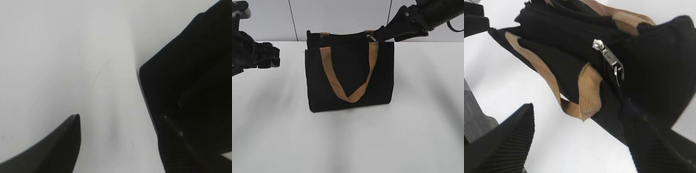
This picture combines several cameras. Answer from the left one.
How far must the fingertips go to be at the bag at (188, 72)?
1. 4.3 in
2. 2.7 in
1
